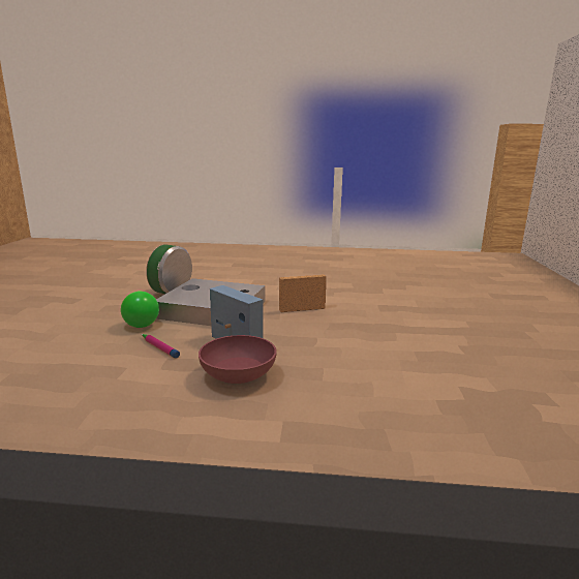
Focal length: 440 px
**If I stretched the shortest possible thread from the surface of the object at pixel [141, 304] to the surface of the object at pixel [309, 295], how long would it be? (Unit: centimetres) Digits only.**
18.2

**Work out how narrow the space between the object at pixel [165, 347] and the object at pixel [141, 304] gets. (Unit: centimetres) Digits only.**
1.9

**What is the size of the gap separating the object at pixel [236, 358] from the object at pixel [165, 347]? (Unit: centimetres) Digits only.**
4.7

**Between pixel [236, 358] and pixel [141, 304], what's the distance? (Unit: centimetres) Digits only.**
17.0

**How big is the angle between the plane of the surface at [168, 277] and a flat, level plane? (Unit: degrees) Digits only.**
90

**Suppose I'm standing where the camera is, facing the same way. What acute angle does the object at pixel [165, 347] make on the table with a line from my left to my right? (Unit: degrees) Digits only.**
44

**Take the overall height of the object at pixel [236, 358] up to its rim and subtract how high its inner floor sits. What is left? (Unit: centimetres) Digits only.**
2.3

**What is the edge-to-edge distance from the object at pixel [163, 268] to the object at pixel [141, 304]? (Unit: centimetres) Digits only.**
7.9

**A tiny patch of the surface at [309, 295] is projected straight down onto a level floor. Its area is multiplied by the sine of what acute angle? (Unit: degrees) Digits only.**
0

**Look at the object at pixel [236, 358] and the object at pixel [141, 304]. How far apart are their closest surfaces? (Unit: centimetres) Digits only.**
13.7

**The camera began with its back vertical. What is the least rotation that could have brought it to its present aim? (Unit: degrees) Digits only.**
18

